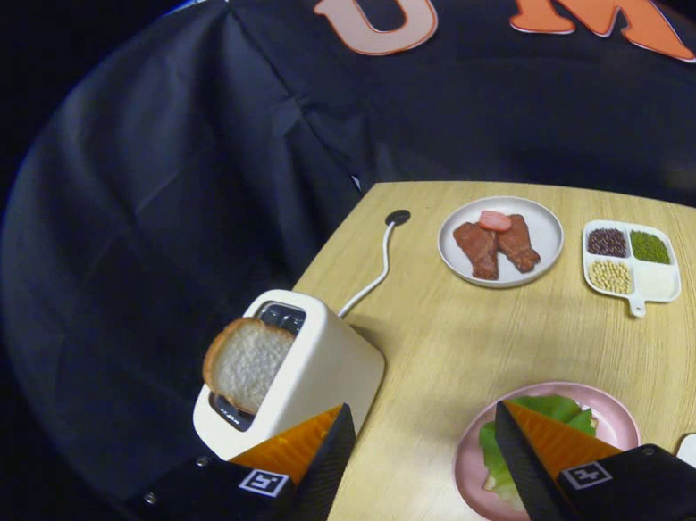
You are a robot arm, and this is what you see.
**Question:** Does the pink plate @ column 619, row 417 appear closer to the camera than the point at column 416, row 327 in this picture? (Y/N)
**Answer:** Y.

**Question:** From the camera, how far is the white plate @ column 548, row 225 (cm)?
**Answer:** 40.2

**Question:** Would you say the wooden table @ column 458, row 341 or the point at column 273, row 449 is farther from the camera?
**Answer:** wooden table @ column 458, row 341

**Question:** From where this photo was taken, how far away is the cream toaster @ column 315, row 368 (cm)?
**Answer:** 24.9

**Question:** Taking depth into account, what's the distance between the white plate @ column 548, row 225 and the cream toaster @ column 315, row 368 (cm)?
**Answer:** 43.2

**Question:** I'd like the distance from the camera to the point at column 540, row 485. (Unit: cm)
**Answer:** 4.7

